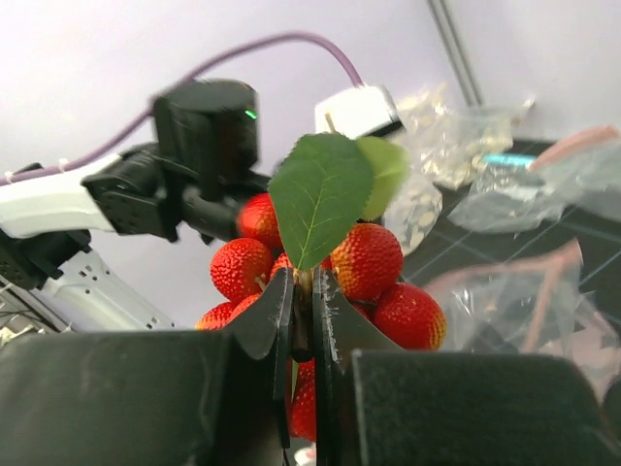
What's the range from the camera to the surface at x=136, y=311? ~0.482 m.
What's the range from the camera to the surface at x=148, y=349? ~0.033 m.
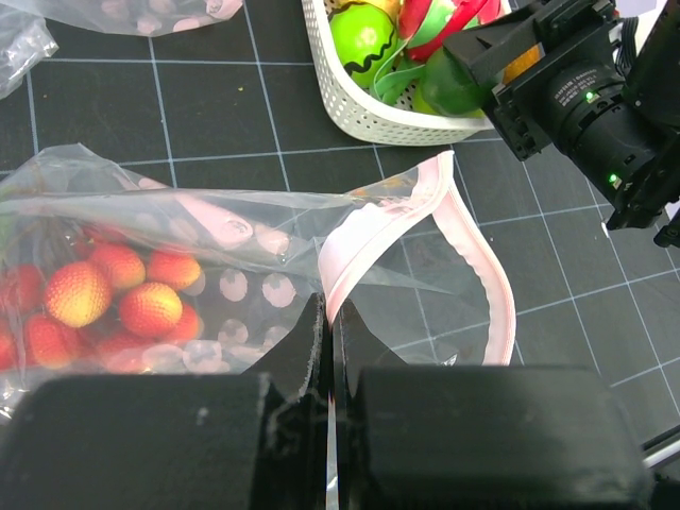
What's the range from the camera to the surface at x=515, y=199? ~0.512 m.
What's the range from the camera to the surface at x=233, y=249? ~0.367 m.
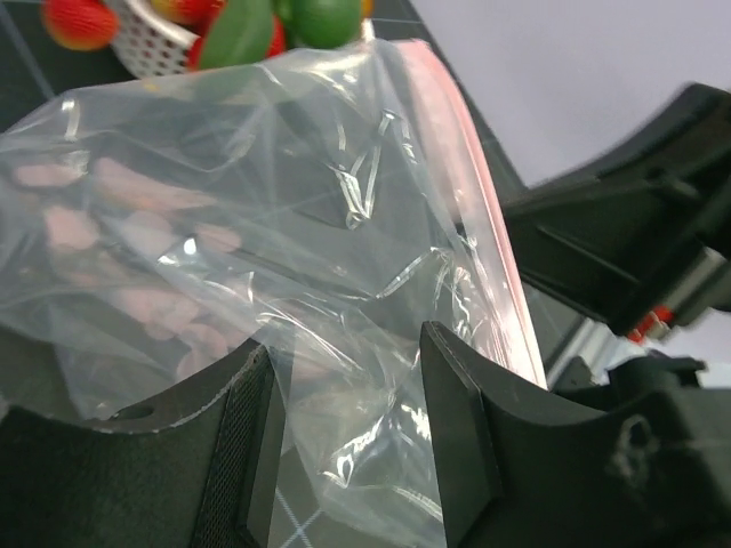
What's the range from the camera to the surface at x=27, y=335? ~0.253 m.
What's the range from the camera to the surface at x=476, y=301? ~0.177 m.
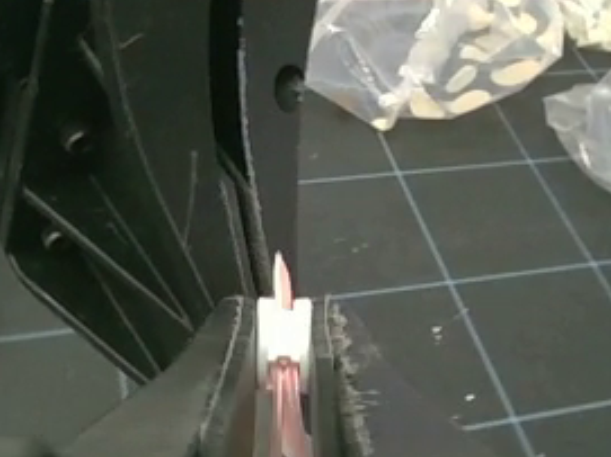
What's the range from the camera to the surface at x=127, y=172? ~0.172 m.
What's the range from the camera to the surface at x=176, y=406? ~0.094 m.
